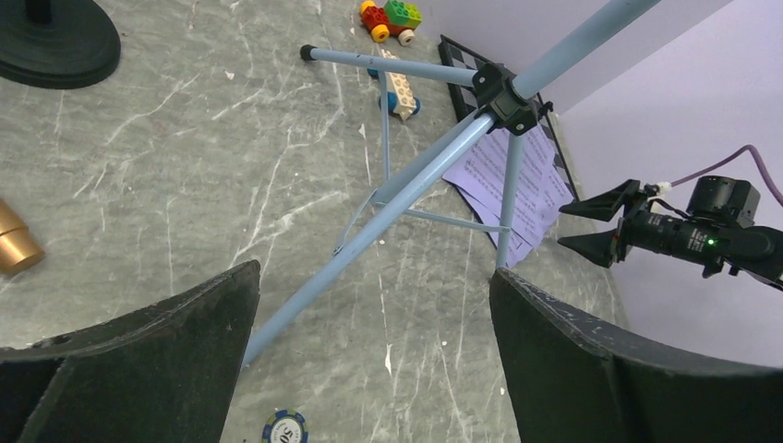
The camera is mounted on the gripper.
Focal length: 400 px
The left/right displacement of the tripod leg at pixel (308, 293) relative to the tool tip is 0.056 metres left.
The axial distance from the jaws to the tripod leg at pixel (308, 293) is 0.068 metres.
